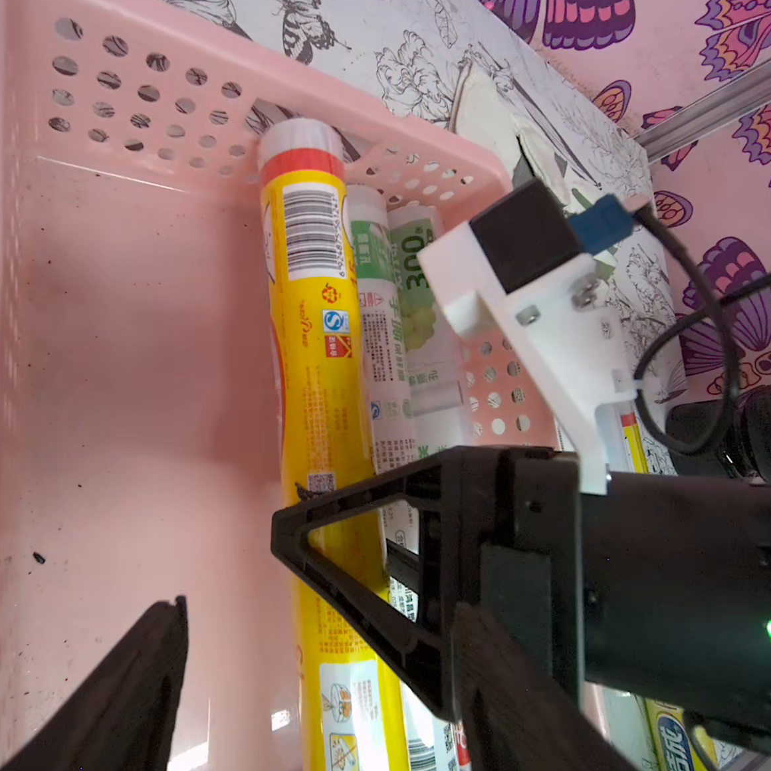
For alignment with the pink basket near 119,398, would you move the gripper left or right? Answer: Going by the photo, left.
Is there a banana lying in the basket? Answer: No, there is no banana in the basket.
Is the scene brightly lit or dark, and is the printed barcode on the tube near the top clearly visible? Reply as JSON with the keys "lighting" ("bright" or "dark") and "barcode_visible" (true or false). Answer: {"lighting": "bright", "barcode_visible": true}
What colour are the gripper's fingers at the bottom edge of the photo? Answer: Black
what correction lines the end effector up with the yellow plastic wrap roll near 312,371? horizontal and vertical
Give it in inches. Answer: Approximately 0.2in left and 0.4in up.
